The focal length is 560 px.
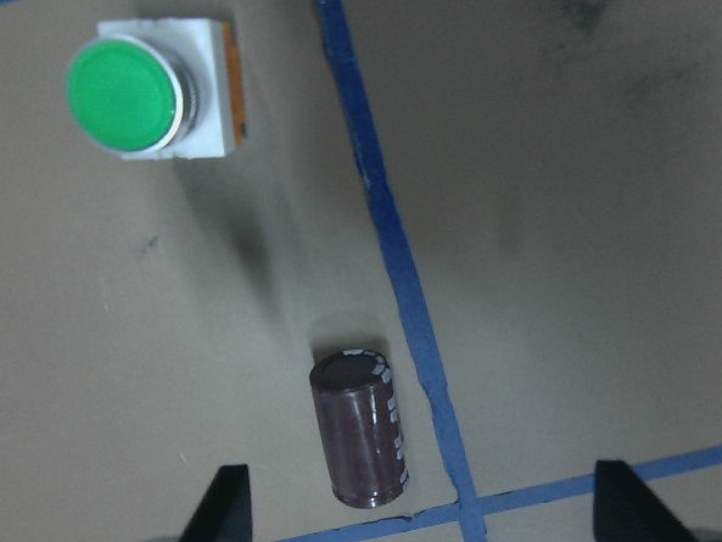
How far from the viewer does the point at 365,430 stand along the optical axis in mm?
198

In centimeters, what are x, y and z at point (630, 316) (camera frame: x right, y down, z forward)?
(10.2, 1.7, 21.2)

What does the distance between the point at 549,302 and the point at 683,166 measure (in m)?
0.066

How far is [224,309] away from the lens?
8.44 inches

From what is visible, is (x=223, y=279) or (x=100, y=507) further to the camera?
(x=100, y=507)

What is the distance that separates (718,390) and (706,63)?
0.413 feet

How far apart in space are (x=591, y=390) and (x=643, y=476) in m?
0.050

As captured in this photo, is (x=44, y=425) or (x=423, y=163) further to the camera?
(x=44, y=425)

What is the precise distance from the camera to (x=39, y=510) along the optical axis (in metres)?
0.248

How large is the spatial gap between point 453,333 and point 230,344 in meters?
0.086

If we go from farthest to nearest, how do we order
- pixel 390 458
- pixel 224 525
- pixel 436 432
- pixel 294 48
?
pixel 436 432, pixel 390 458, pixel 294 48, pixel 224 525

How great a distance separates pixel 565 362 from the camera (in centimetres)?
21.8

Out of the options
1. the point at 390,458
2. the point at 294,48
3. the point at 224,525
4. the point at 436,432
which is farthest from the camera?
the point at 436,432

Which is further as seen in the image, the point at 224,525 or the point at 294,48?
the point at 294,48

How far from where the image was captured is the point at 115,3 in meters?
0.180

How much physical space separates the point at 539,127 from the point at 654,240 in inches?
2.38

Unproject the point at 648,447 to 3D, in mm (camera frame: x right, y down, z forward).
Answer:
(119, 73, 231)

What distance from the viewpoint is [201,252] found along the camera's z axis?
20.7cm

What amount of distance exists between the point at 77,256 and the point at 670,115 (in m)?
0.214

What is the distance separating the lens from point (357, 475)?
204 millimetres

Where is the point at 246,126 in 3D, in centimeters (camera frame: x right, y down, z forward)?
(-3.9, -4.9, 19.1)

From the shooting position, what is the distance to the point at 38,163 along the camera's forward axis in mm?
198

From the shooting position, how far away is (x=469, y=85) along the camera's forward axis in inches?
7.30
